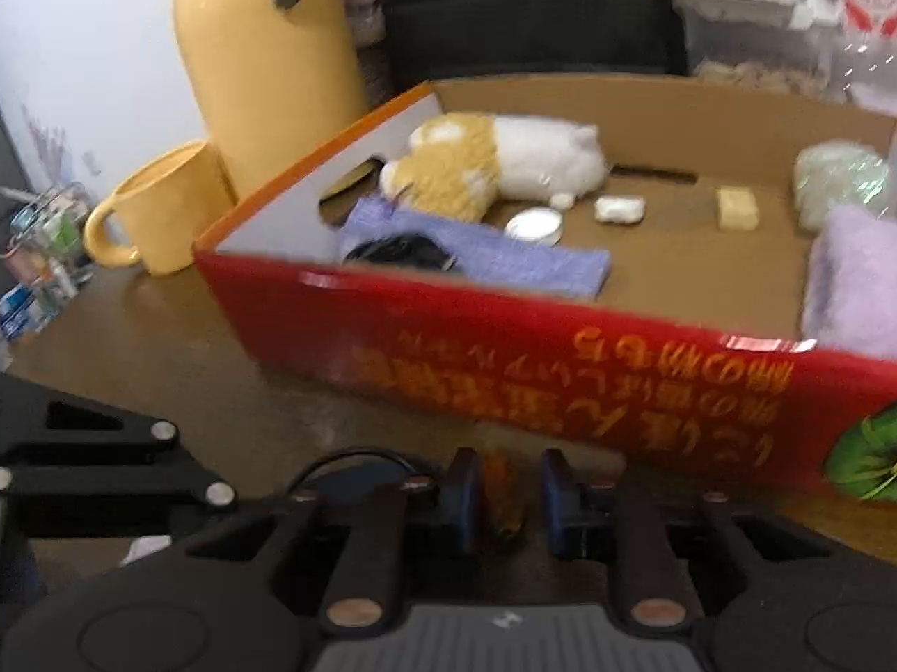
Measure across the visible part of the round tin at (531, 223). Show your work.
Physical size ≈ 3.0 cm
Endpoints: (508, 221), (563, 228)
Size in the image = √((563 - 508)² + (228 - 221)²) = 55 px
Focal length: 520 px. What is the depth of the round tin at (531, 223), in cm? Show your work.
Distance from the camera = focal length · physical size / size in the image = 520 · 3.0 / 55 = 28.4 cm
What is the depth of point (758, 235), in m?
0.25
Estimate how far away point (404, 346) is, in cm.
16.7
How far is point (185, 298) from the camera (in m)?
0.30
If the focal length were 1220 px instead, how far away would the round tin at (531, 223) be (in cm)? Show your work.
Distance from the camera = focal length · physical size / size in the image = 1220 · 3.0 / 55 = 66.5 cm
